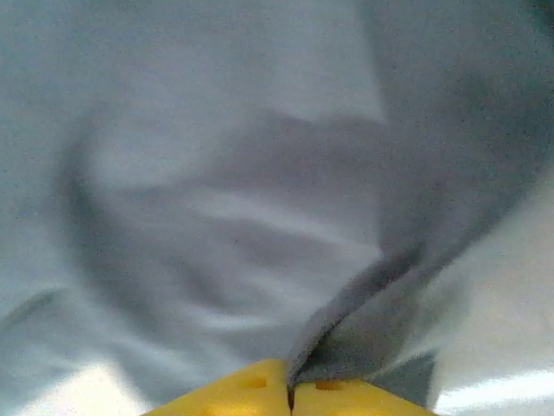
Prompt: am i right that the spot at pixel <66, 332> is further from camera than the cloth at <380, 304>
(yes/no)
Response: yes

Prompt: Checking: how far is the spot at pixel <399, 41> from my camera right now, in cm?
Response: 11.8

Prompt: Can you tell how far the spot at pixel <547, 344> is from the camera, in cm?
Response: 11.7

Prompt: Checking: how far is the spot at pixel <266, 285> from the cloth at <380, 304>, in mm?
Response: 50

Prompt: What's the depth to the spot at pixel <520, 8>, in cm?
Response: 10.4

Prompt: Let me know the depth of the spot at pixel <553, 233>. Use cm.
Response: 11.1

